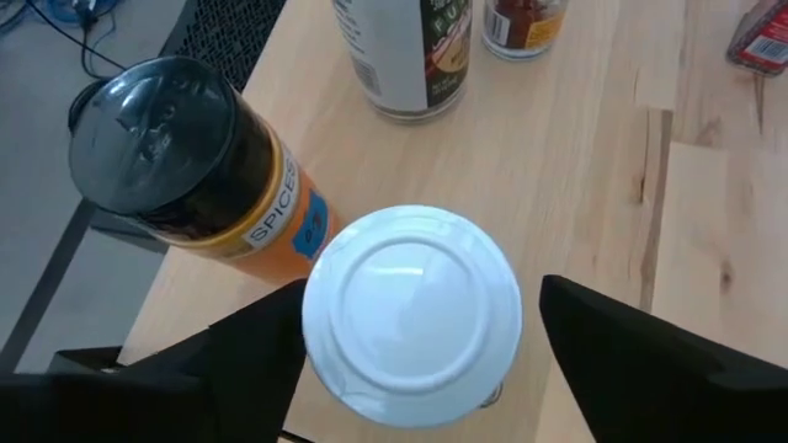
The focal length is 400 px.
Pushing it away from the image centre, which direction does the dark-lidded orange jar near x=185, y=155 go: right or left?
a: left
b: right
a
If you subtract the horizontal image position of the white-lidded jar near x=413, y=313 from that of the dark-lidded orange jar near x=185, y=155, measured from the left edge, is the result positive?
a: no
b: yes
a
